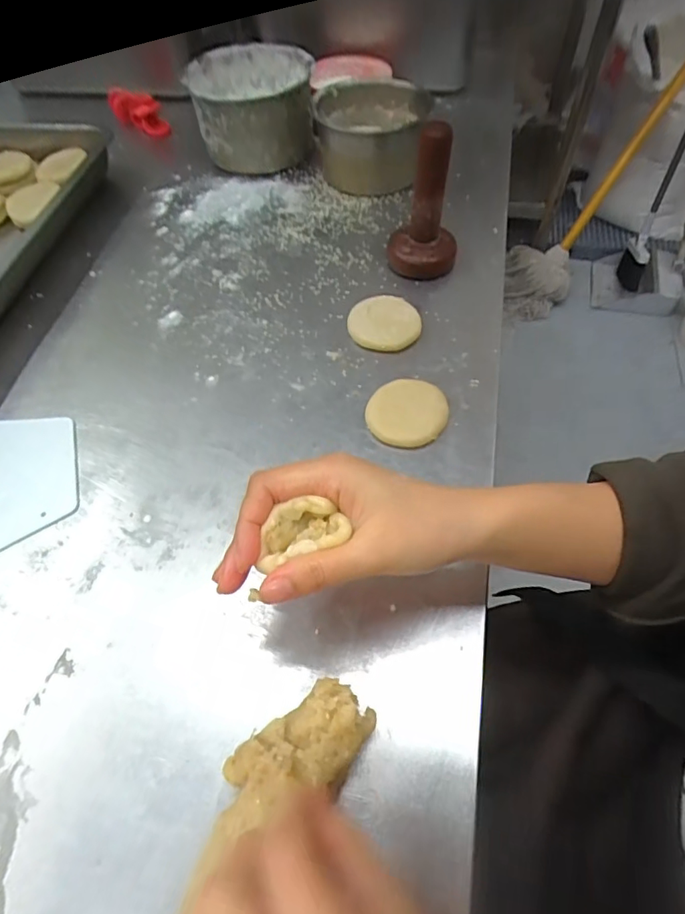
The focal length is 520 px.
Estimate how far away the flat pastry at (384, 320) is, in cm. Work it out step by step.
Edge pixels: (346, 324), (421, 324)
Physical span ≈ 6.9 cm
Span in pixels = 421 - 346 = 75 px
Distance = focal length × physical span / span in pixels = 520 × 6.9 / 75 = 47.8 cm
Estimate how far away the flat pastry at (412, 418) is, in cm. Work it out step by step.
Edge pixels: (364, 414), (449, 414)
Physical span ≈ 6.8 cm
Span in pixels = 449 - 364 = 85 px
Distance = focal length × physical span / span in pixels = 520 × 6.8 / 85 = 41.6 cm
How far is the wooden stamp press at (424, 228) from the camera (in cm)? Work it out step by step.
Edge pixels: (426, 122), (425, 280)
Physical span ≈ 14.9 cm
Span in pixels = √((426 - 425)² + (280 - 122)²) = 158 px
Distance = focal length × physical span / span in pixels = 520 × 14.9 / 158 = 49.0 cm
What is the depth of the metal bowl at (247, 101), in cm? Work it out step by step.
Edge pixels: (251, 42), (250, 176)
Physical span ≈ 16.4 cm
Span in pixels = √((251 - 250)² + (176 - 42)²) = 134 px
Distance = focal length × physical span / span in pixels = 520 × 16.4 / 134 = 63.6 cm
